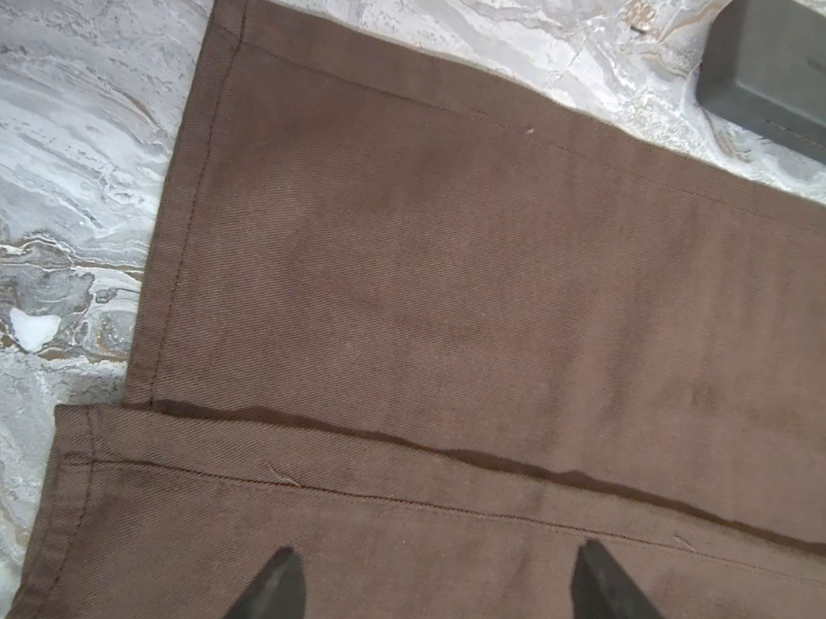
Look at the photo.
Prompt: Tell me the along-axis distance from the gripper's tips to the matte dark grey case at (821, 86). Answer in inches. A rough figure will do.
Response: roughly 9 in

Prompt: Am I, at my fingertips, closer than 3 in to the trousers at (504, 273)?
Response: no

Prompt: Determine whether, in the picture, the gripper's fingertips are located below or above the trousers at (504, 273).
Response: below

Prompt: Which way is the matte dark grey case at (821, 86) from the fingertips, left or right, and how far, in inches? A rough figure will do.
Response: 9 in to the right

